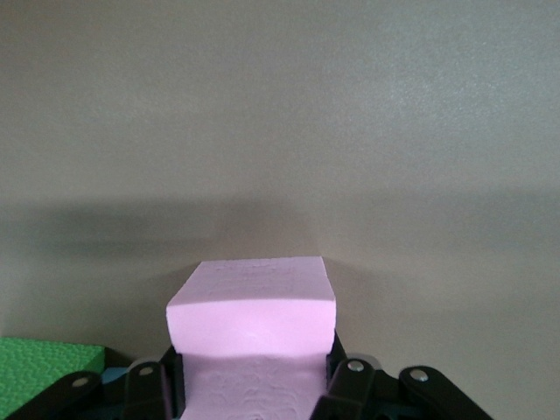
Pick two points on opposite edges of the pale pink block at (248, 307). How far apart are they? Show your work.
Real size ~ 5.9 cm
Endpoints: (167, 308), (335, 306)
Size in the image = sqrt((335 - 167)**2 + (308 - 306)**2) = 168 px
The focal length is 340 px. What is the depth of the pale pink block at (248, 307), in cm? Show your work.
Distance = focal length * real size / size in the image = 340 * 5.9 / 168 = 11.9 cm
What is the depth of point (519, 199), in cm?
16.8
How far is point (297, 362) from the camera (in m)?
0.12
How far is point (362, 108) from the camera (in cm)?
16.3
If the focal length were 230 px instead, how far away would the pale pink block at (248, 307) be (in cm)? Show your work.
Distance = focal length * real size / size in the image = 230 * 5.9 / 168 = 8.1 cm
